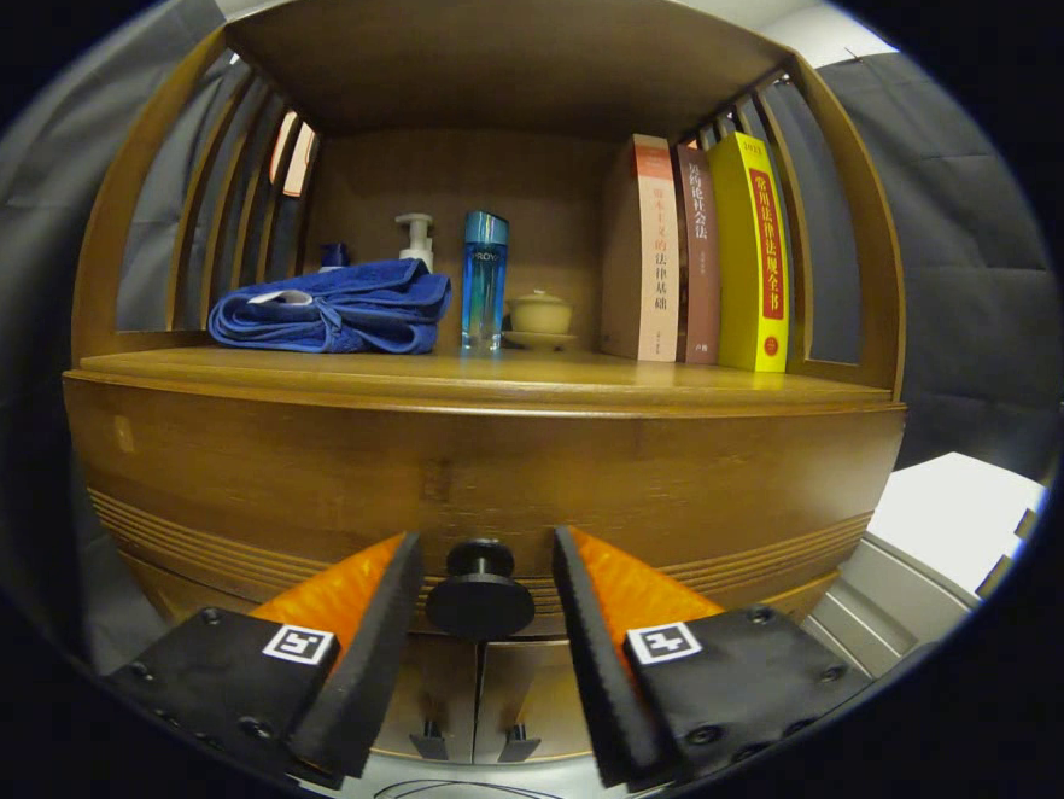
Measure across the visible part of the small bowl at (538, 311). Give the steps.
Real size ≈ 7.2 cm
Edge pixels: (509, 309), (571, 314)
Size in pixels = √((571 - 509)² + (314 - 309)²) = 62 px
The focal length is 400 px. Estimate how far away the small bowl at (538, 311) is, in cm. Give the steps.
Depth = focal length × real size / size in pixels = 400 × 7.2 / 62 = 46.5 cm
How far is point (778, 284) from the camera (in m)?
0.283
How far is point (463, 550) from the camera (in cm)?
15.2
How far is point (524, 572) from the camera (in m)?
0.157
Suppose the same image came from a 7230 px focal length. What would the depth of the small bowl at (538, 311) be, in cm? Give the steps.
Depth = focal length × real size / size in pixels = 7230 × 7.2 / 62 = 839.6 cm
